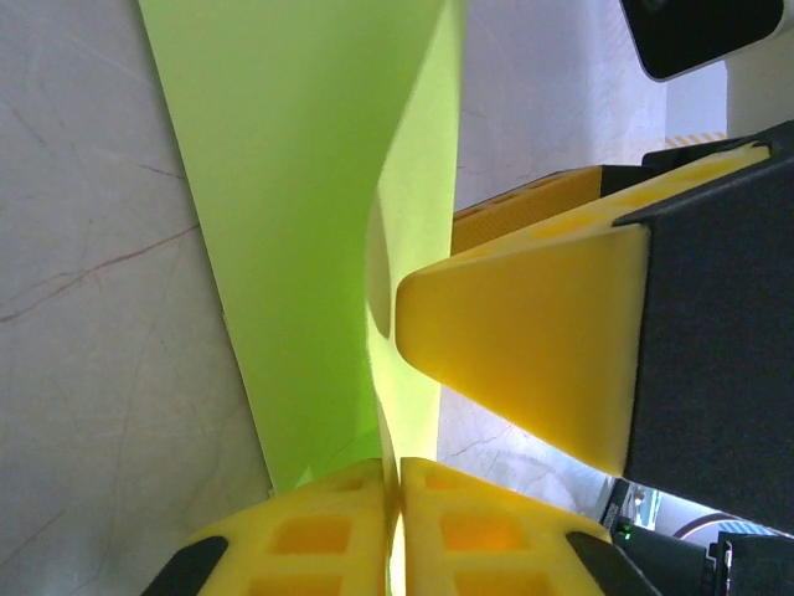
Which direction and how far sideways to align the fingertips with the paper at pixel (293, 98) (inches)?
0.7 inches to the left, approximately.

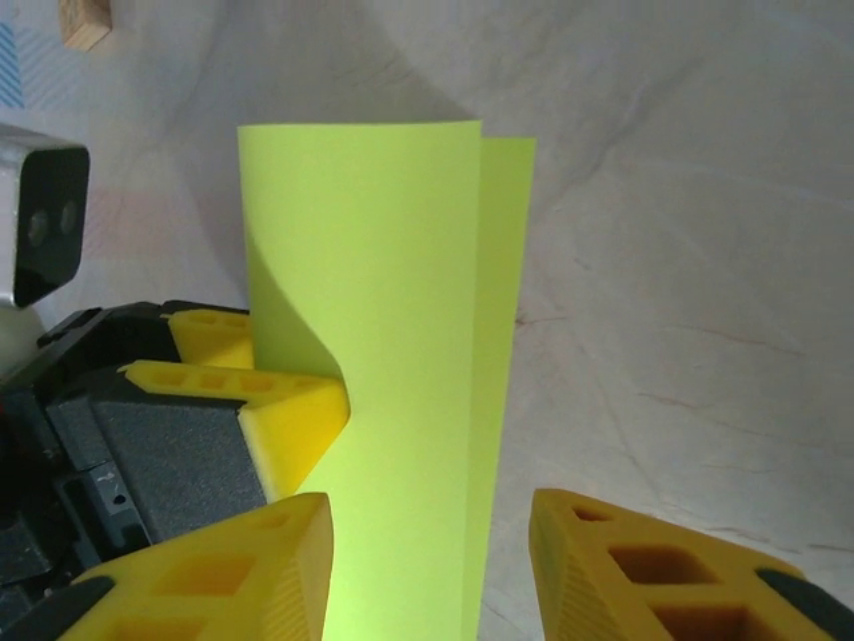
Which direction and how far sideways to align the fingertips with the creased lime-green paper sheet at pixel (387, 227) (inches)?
0.4 inches to the left, approximately.

